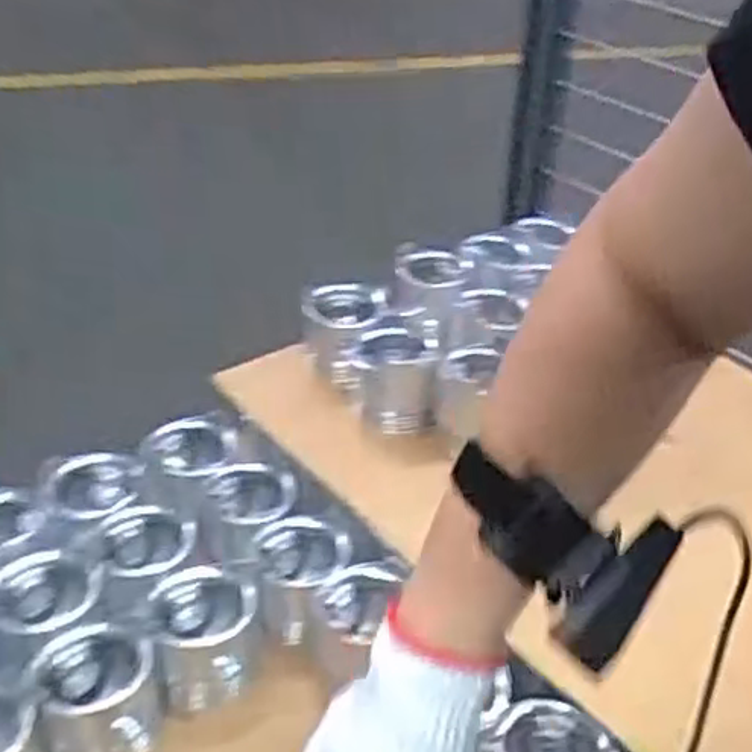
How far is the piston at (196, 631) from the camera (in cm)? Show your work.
Edge pixels: (199, 564), (199, 713)
Physical size: about 12.1 cm
Apparent size = 713 - 564 = 149 px
Focal length: about 940 px
Depth = focal length * physical size / apparent size = 940 * 12.1 / 149 = 76.3 cm
